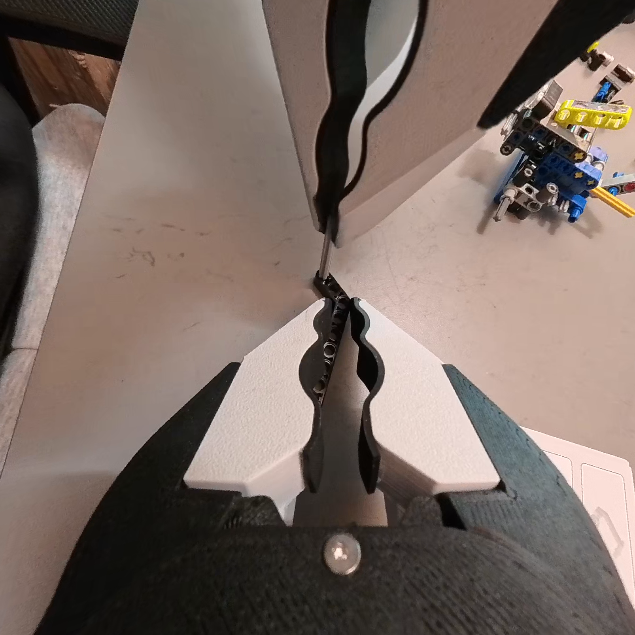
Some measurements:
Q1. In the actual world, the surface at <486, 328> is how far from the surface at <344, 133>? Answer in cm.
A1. 12 cm.

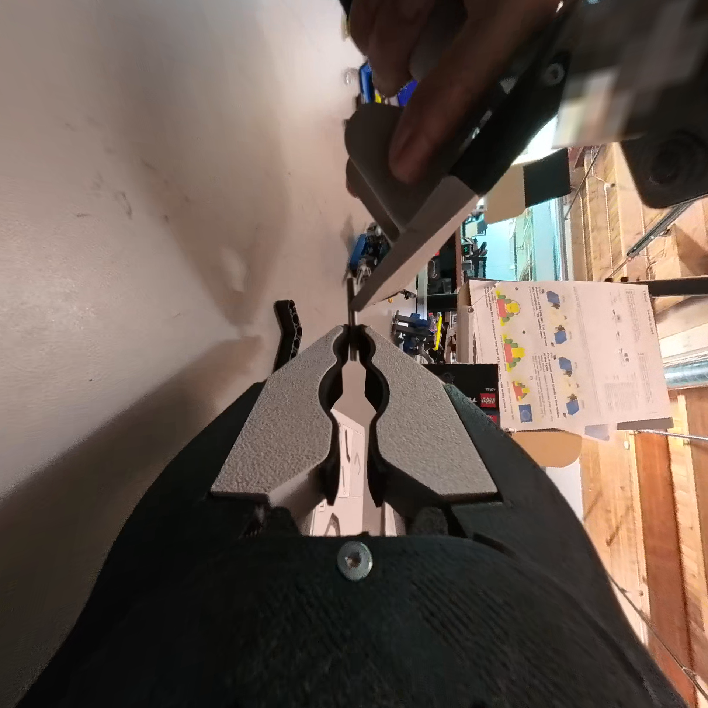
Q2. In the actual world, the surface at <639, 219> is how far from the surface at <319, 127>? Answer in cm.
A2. 683 cm.

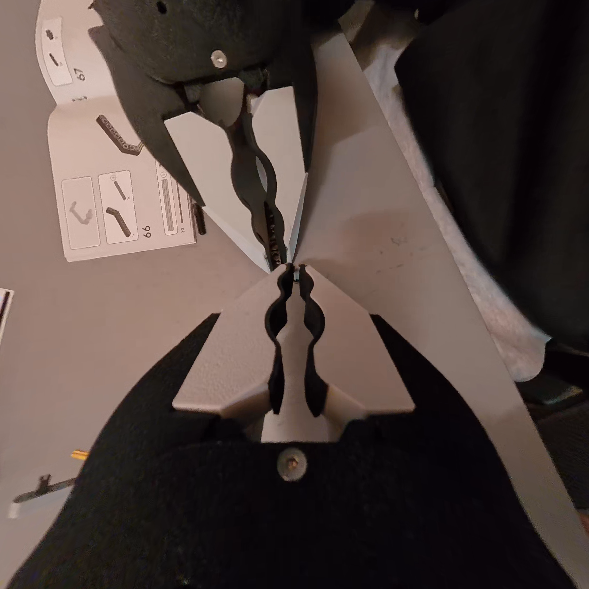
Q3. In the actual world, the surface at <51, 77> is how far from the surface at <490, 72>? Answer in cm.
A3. 33 cm.

